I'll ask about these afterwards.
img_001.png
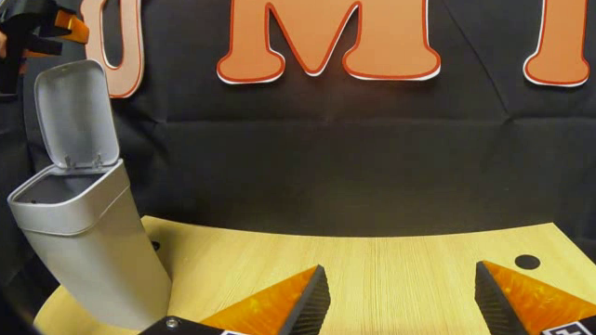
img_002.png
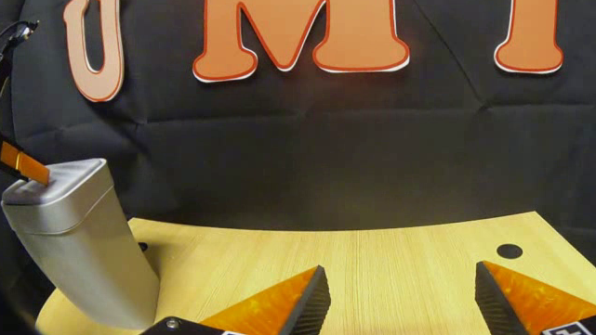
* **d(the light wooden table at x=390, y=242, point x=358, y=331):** 0.253 meters.
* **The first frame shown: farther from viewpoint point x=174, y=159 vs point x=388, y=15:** Point x=174, y=159.
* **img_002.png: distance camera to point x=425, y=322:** 0.378 meters.
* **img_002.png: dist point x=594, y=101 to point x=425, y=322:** 0.622 meters.
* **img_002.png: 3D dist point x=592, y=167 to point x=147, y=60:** 1.015 meters.
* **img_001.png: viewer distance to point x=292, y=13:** 0.407 meters.
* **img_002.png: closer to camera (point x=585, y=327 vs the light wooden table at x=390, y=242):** Point x=585, y=327.
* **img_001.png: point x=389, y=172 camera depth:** 0.525 meters.
